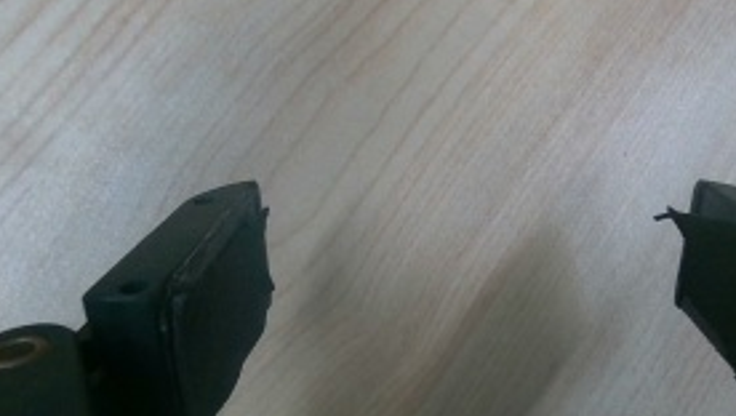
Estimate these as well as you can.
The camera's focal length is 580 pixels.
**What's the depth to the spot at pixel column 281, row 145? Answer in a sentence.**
In this image, the depth of the spot at pixel column 281, row 145 is roughly 12.7cm.

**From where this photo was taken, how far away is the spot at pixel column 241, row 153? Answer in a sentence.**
The photo places the spot at pixel column 241, row 153 at a depth of 12.7cm.

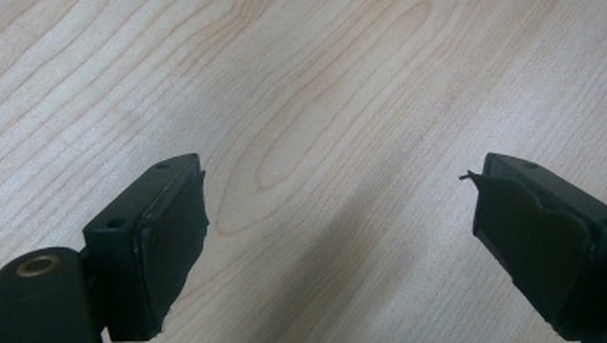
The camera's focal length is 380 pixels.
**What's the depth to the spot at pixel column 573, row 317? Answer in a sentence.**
In this image, the depth of the spot at pixel column 573, row 317 is roughly 6.9cm.

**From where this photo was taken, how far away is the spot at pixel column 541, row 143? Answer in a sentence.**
The photo places the spot at pixel column 541, row 143 at a depth of 15.1cm.

